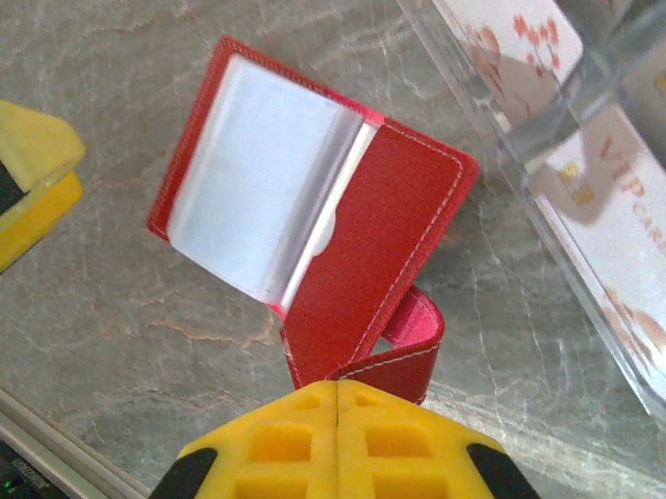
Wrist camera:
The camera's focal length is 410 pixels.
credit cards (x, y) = <614, 208>
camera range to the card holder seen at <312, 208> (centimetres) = 17
